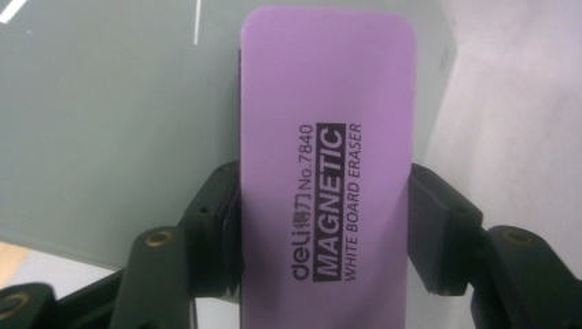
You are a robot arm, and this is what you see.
Q1. The eraser at (327, 170) — depth? Tell me briefly.
A1. Roughly 3 in.

Q2. How far off is pixel (291, 107) from whoever took this picture? Tell me briefly.
A2. Depth: 3 in.

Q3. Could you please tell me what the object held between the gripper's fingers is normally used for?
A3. It is normally used for wiping marks off a whiteboard.

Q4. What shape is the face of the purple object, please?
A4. A rectangle with rounded corners.

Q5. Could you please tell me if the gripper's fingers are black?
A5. Yes, they are.

